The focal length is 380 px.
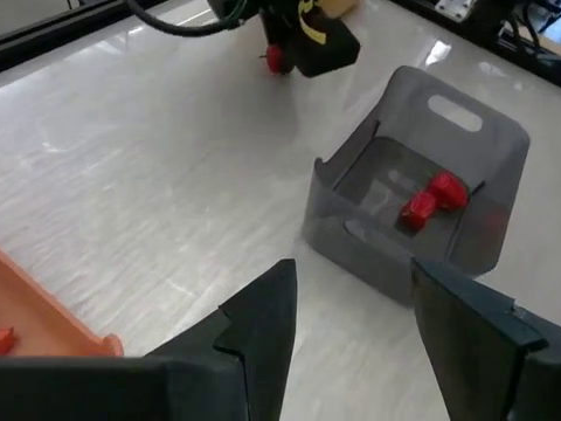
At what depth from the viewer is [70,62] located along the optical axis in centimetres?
39.4

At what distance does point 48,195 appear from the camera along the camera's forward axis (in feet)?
1.00

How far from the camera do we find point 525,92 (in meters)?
0.53

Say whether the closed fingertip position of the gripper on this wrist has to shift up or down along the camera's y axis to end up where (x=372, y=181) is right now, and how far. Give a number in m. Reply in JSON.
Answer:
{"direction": "up", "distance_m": 0.048}

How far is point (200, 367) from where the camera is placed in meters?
0.04

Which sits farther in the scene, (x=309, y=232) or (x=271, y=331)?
(x=309, y=232)

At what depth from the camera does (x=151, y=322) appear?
26.0 centimetres

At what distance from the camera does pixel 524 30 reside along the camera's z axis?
1.951 ft

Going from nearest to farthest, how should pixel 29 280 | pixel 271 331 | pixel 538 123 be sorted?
pixel 271 331, pixel 29 280, pixel 538 123

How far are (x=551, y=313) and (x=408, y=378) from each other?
15.8 cm

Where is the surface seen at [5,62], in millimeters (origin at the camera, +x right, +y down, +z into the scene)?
(-254, -137, 377)

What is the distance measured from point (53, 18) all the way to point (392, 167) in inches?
15.11

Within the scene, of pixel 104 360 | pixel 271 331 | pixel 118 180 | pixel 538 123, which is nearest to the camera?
pixel 104 360

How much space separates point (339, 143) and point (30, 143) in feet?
0.90

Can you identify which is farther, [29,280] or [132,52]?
[132,52]

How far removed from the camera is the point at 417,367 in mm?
267

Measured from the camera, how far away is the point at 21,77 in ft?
1.21

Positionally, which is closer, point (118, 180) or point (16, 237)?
point (16, 237)

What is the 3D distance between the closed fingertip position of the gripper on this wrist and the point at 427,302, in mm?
25

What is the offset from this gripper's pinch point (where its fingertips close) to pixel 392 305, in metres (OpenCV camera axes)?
(0.068, 0.055, 0.185)

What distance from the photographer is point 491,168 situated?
14.01 inches

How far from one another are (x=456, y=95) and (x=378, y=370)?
0.26 m

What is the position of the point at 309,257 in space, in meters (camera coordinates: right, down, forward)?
(0.024, 0.038, 0.307)

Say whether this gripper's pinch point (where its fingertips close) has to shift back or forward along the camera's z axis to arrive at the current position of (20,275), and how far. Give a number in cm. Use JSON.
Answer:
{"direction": "forward", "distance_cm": 10.4}

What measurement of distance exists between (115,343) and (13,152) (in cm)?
22.7

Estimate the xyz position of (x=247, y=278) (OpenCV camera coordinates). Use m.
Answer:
(-0.024, 0.051, 0.289)

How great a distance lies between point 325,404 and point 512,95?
1.647 ft
